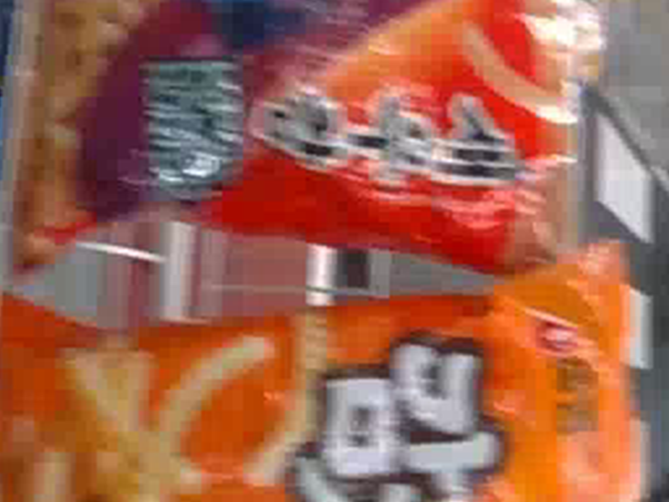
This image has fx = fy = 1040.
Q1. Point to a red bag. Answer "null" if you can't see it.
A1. (296, 64)

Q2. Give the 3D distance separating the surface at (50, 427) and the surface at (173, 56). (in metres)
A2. My estimate is 0.125 m.

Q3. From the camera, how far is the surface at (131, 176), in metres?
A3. 0.342 m from the camera.

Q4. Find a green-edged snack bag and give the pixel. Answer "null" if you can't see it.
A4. null

